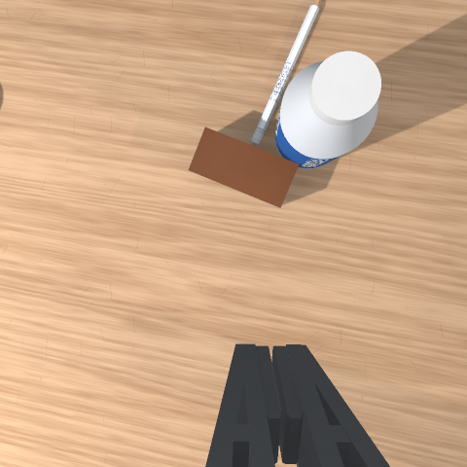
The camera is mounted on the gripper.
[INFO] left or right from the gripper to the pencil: right
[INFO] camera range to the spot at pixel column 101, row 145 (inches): 13.8
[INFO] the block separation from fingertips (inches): 9.4
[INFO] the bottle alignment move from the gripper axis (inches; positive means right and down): (1.7, -1.4)
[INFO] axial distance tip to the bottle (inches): 5.1
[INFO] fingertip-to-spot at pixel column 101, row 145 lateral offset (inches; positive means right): -4.4
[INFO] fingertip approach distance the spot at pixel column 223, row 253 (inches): 10.1
